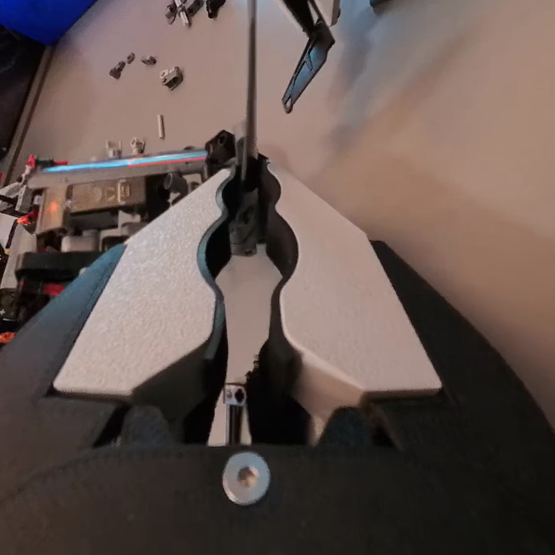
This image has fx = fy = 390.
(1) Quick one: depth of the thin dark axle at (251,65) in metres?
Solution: 0.176 metres.
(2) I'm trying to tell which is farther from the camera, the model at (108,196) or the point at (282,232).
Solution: The model at (108,196).
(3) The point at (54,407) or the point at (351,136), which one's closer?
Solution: The point at (54,407).
